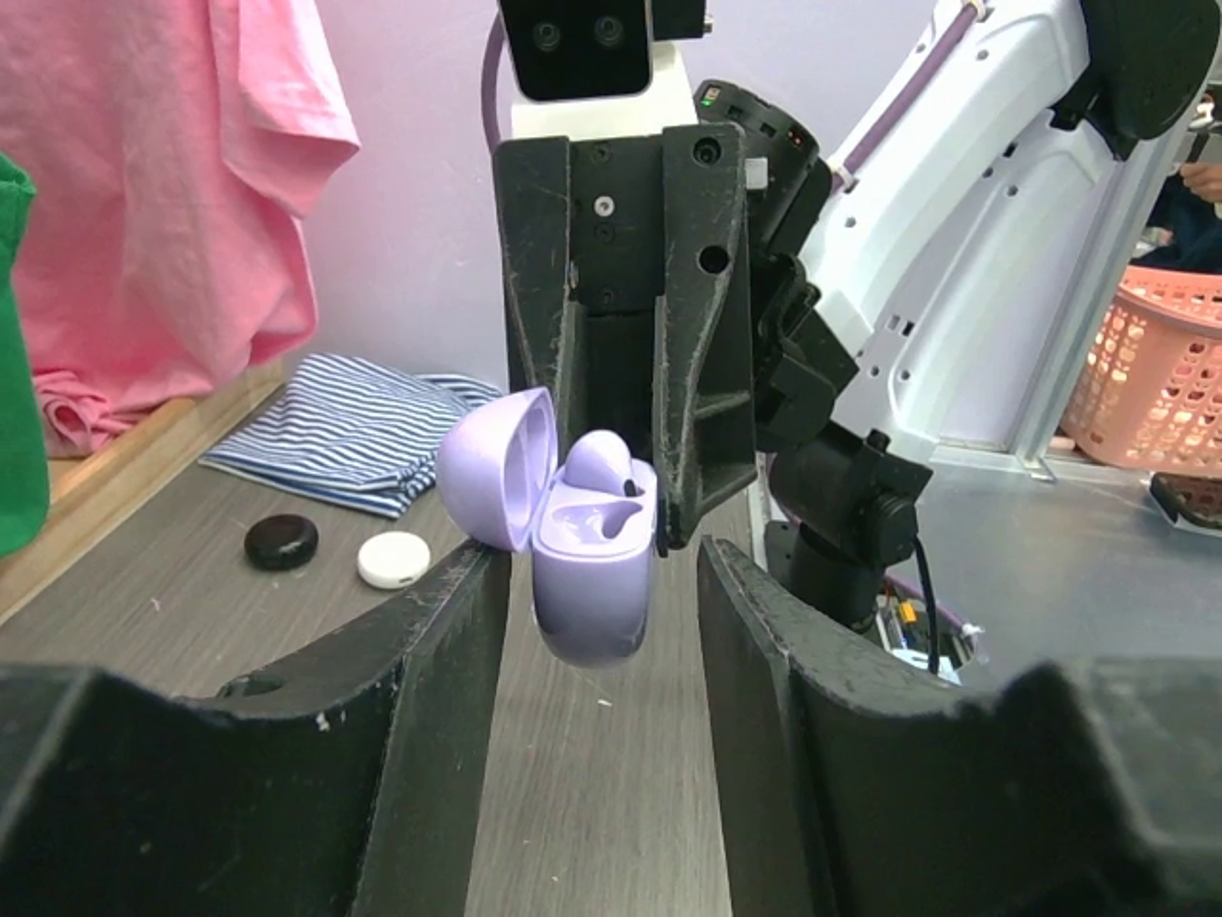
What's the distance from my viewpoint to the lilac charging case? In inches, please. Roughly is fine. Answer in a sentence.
The lilac charging case has a depth from the camera of 5 inches.
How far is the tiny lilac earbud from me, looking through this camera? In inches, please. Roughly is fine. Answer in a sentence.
The estimated depth of the tiny lilac earbud from the camera is 5 inches.
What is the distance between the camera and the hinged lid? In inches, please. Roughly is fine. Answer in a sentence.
Measured from the camera, the hinged lid is 5 inches away.
